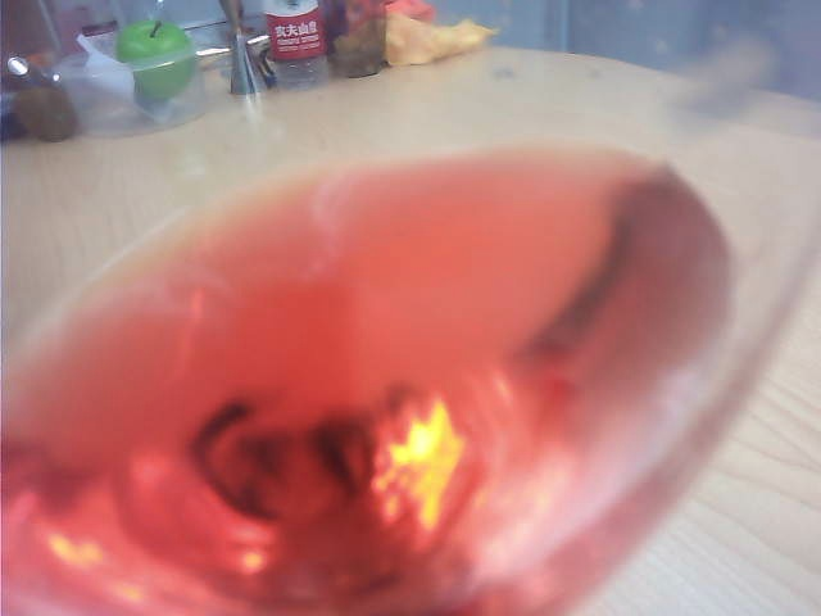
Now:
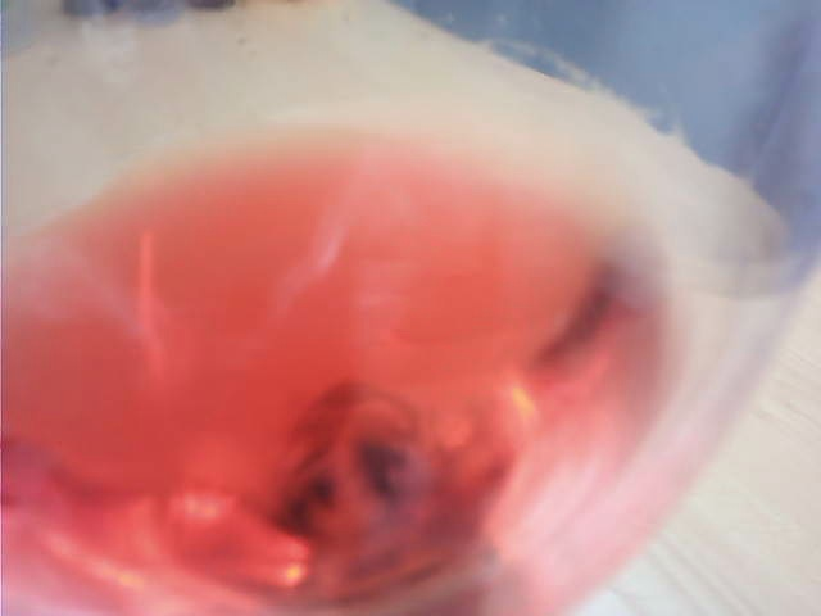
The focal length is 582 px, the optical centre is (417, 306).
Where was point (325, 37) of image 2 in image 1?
[459, 86]
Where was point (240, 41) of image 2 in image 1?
[383, 98]
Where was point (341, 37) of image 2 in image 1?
[475, 84]
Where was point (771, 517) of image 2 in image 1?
out of view
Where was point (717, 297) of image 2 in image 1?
out of view
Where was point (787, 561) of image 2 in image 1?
out of view
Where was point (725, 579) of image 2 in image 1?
out of view
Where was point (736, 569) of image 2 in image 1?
out of view
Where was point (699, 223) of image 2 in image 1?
out of view
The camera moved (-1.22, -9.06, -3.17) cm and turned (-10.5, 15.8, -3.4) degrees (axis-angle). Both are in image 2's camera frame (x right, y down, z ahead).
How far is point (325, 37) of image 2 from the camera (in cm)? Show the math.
Match in image 1: (459, 86)
Lens distortion: small
Corrected for the turn = (459, 86) rotated by (10.5, -15.8, 3.4) degrees = (311, -54)
Parallax in y = -54 - 37 = -91 px
Pixels from centre = -54 - 306 = -360 px
Depth = (focal length * move down - pixels from centre * move ahead) / parallax = (582 * (-9.06) - (-360) * (-3.17)) / (-91) = (-5272.92 - 1141.2) / (-91) = -6414.12 / (-91) = 70.5 cm
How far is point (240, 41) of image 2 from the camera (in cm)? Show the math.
Match in image 1: (383, 98)
Lens distortion: small
Corrected for the turn = (383, 98) rotated by (10.5, -15.8, 3.4) degrees = (222, -56)
Parallax in y = -56 - 41 = -97 px
Pixels from centre = -56 - 306 = -362 px
Depth = (focal length * move down - pixels from centre * move ahead) / parallax = (582 * (-9.06) - (-362) * (-3.17)) / (-97) = (-5272.92 - 1147.54) / (-97) = -6420.46 / (-97) = 66.2 cm
